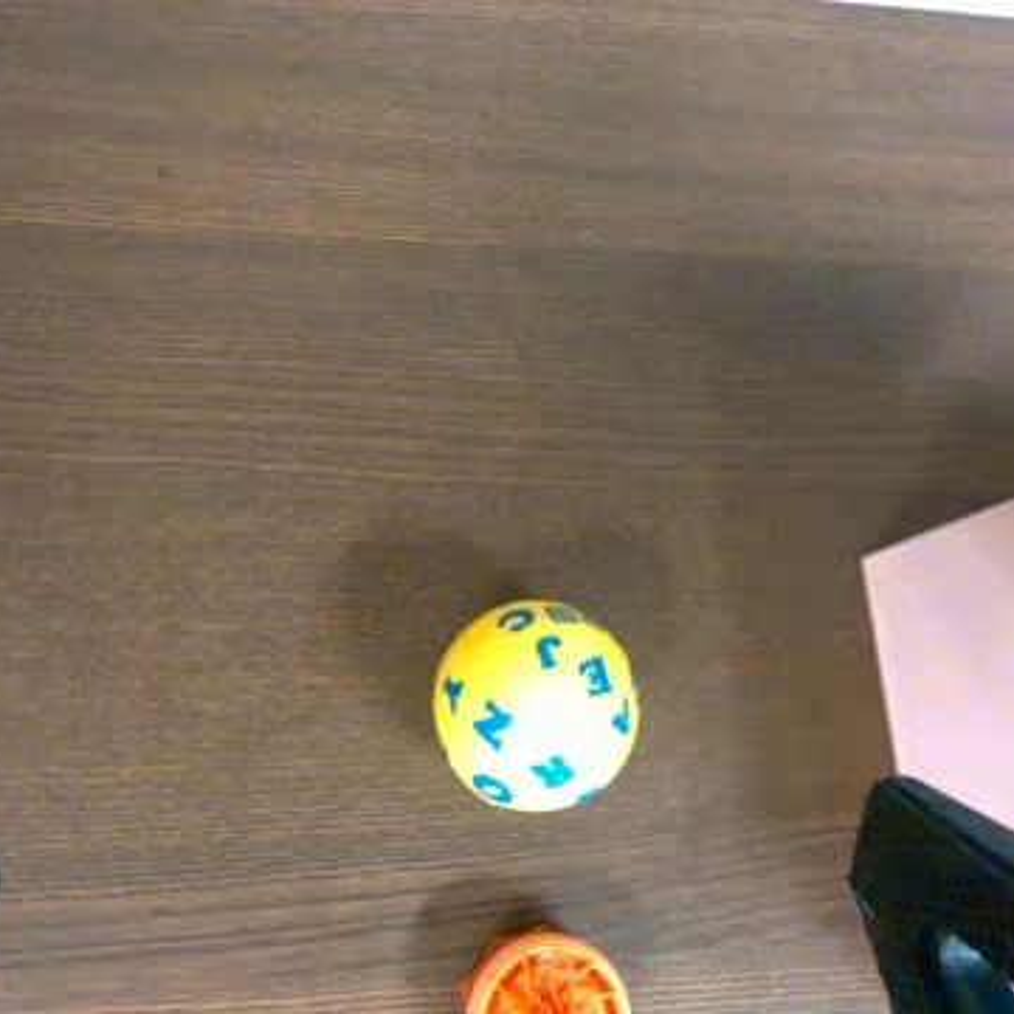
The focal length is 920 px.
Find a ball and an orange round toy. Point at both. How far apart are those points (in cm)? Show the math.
Ball: pixel (536, 708), depth ≈ 27.0 cm
Orange round toy: pixel (545, 973), depth ≈ 28.8 cm
Offset across the image ≈ 8.8 cm
Depth offset = 28.8 − 27.0 = 1.8 cm
Distance = √(offset across the image² + depth offset²) = √(8.8² + 1.8²) = 9.0 cm
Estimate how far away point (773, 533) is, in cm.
36.7
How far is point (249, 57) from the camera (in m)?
0.399
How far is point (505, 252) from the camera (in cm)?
38.7
